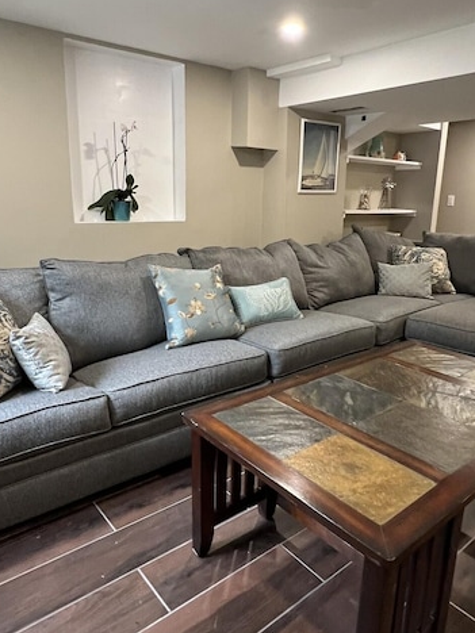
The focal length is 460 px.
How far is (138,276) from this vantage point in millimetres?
2465

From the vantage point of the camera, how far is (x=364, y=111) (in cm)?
394

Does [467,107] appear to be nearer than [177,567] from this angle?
No

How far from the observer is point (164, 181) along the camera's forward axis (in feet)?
12.3

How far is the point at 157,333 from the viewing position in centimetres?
246

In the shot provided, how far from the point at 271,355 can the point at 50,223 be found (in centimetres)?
182

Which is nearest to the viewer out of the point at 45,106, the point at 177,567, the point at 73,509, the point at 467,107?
the point at 177,567

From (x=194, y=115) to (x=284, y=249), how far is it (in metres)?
1.35

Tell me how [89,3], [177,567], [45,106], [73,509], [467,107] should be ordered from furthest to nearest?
[467,107]
[45,106]
[89,3]
[73,509]
[177,567]

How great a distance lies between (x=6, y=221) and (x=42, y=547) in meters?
2.07

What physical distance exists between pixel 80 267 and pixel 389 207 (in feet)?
13.9

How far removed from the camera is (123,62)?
3.33 m

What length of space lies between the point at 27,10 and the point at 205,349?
2.15 metres

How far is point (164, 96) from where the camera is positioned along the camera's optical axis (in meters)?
3.59

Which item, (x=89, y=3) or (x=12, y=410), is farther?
(x=89, y=3)

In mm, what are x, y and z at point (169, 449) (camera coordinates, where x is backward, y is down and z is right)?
(-2063, 583, -298)

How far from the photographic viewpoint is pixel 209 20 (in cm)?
261

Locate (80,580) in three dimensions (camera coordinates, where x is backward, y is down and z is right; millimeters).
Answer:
(-1553, 865, -515)

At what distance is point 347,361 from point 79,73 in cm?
269

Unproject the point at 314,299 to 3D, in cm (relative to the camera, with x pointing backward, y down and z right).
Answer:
(-329, -13, 55)

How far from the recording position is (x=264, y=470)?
1.27m

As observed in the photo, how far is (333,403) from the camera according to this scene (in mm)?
1671

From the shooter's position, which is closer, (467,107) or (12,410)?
(12,410)
